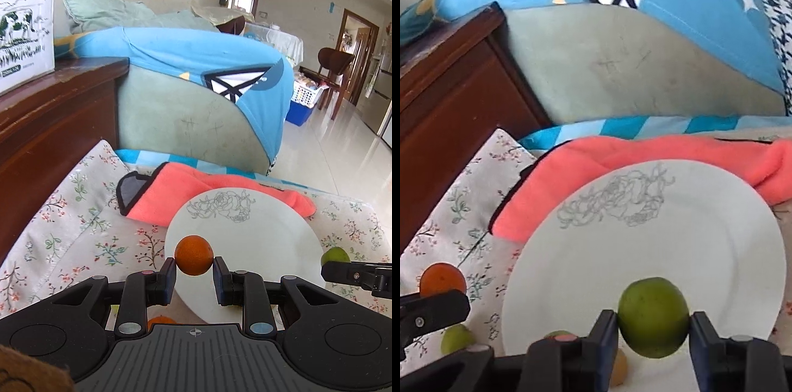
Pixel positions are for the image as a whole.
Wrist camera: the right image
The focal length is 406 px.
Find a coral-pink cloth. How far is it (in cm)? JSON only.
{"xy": [686, 148], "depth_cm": 32.6}
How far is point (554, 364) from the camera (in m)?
0.081
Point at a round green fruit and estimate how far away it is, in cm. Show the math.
Location: (653, 318)
Endpoints: (644, 278), (663, 358)
Size in the image = √((663 - 644)² + (358 - 278)²) = 82 px
Real size ≈ 2.9 cm
Distance from the camera = focal length · real size / size in the image = 406 · 2.9 / 82 = 14.4 cm
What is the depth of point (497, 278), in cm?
34.5
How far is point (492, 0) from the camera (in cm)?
41.2
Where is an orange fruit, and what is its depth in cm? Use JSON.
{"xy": [441, 278], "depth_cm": 21.1}
